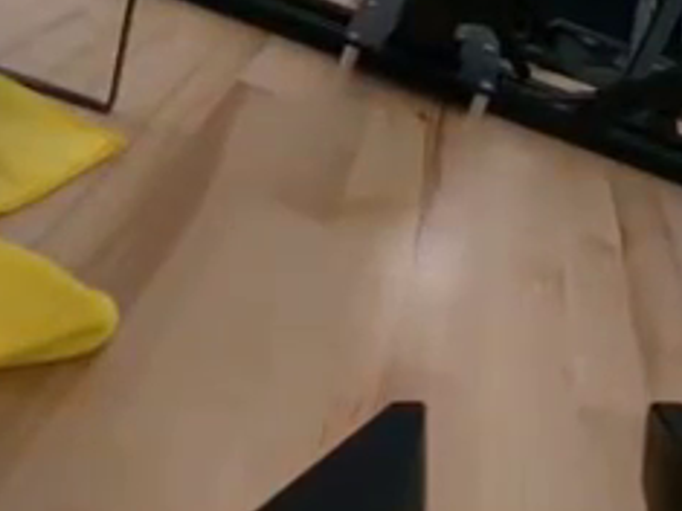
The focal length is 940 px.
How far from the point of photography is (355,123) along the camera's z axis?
655 millimetres

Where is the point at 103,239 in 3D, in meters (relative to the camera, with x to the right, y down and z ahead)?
(-0.106, -0.007, 0.446)

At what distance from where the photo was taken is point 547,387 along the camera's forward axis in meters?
0.453

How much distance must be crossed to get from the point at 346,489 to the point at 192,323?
0.337 meters

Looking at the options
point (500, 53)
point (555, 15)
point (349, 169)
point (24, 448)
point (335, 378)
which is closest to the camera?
point (24, 448)

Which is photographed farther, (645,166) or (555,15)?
(555,15)

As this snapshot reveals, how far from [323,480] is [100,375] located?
0.299m

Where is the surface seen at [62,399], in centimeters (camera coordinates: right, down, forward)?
(-9.9, 5.2, 35.2)

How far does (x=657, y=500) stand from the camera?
0.099m

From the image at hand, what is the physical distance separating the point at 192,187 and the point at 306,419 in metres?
0.176

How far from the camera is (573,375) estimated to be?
468 mm

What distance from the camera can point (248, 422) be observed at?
14.58 inches

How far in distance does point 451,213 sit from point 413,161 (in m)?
0.065

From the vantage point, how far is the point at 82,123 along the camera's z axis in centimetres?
52.3

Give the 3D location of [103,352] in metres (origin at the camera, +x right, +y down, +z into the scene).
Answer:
(-0.091, 0.038, 0.380)

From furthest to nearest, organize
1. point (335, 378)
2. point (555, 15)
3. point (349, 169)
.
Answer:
point (555, 15) > point (349, 169) > point (335, 378)

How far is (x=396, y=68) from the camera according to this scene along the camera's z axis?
751 mm

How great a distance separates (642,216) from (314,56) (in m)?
0.280

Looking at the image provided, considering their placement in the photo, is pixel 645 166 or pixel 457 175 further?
pixel 645 166

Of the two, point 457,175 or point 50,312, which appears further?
point 457,175

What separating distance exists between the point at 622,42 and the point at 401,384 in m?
2.561

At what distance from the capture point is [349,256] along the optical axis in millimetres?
502

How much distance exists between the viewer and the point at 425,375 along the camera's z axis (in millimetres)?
430
